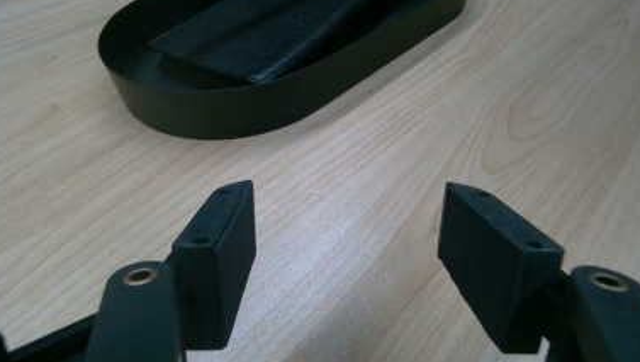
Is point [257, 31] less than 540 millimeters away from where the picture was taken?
yes
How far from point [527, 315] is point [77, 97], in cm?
26.2 centimeters
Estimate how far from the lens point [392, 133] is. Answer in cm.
19.9 centimeters
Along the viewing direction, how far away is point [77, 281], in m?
0.143 meters
